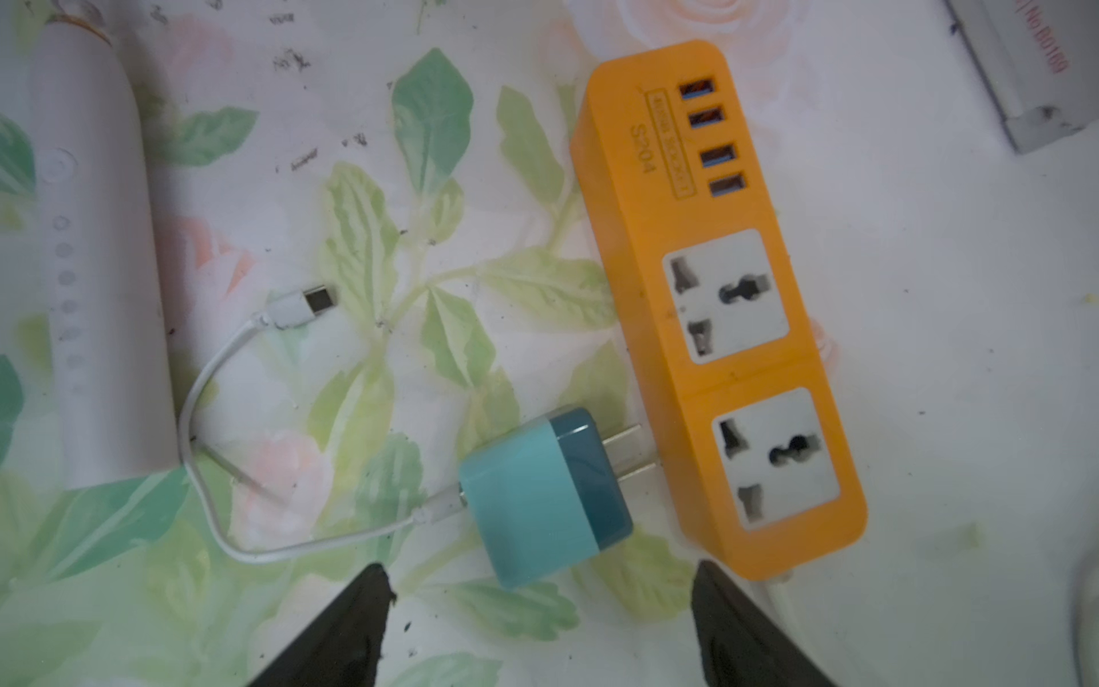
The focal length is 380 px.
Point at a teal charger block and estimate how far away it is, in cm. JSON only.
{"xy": [540, 482], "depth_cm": 11.5}
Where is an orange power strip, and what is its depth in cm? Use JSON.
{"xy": [765, 488], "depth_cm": 11.3}
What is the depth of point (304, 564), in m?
0.130
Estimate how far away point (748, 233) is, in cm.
11.8
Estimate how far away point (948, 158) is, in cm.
16.4
